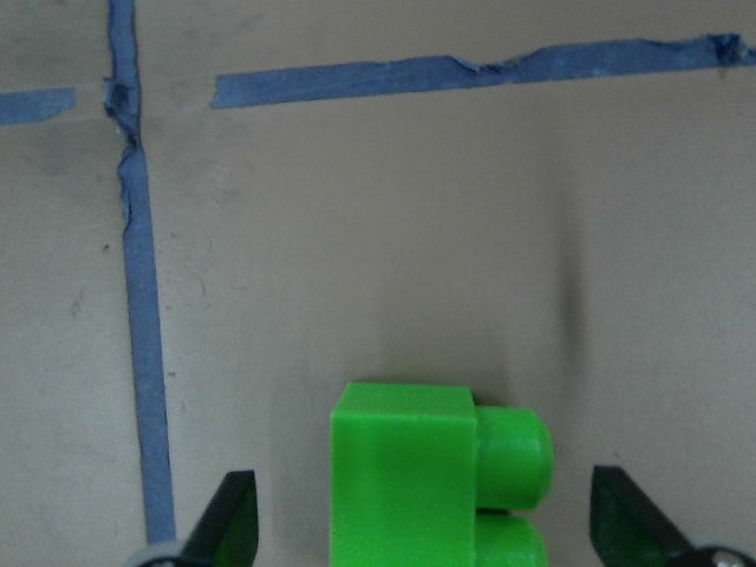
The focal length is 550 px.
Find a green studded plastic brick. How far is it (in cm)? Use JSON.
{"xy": [423, 460], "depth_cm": 13.8}
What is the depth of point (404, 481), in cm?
13.9
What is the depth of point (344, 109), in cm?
16.6
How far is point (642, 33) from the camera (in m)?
0.156
